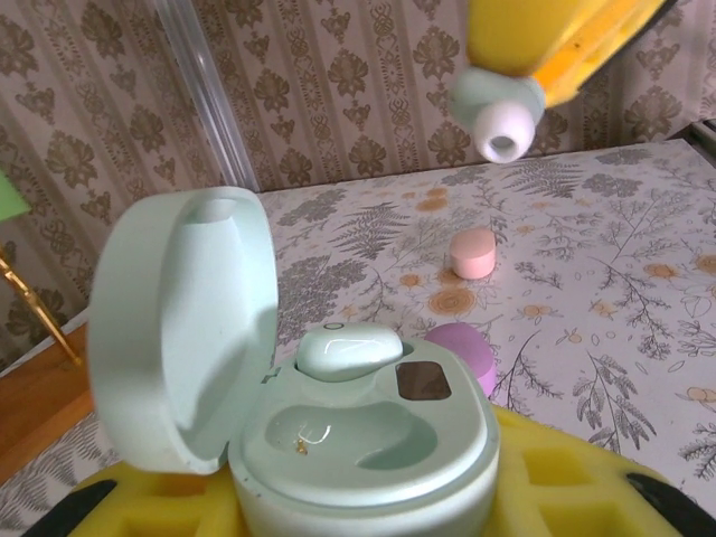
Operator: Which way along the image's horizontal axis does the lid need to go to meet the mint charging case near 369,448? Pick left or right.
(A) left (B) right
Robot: B
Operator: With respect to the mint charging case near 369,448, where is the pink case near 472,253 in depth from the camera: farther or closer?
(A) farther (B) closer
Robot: A
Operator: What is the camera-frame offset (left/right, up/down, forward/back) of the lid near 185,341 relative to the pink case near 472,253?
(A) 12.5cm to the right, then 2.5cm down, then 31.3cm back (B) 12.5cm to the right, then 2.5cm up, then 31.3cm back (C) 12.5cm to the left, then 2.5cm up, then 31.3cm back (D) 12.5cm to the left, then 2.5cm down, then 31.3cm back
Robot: D
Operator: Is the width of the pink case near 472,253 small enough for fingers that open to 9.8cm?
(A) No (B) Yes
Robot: B
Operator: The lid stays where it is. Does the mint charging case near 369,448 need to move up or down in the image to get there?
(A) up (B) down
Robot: A
